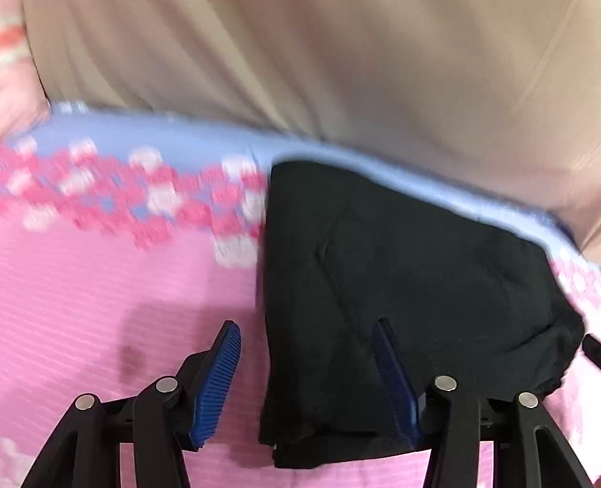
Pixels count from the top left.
Q1. Of the surface at (376, 5) and the surface at (513, 342), is the latter farther from the camera?
A1. no

Q2. Which is more close to camera, the surface at (135, 45) or the surface at (129, 291)?
A2. the surface at (129, 291)

Q3. The surface at (380, 432) and the surface at (158, 126): which is further from the camera?
A3. the surface at (158, 126)

Q4. If I'm looking through this camera, how far away is the surface at (522, 146)? Roughly is fine.
A4. 300 mm

Q5. Calculate the distance from the surface at (376, 5) to the surface at (522, 146). Roughly is fine.
A5. 267 mm

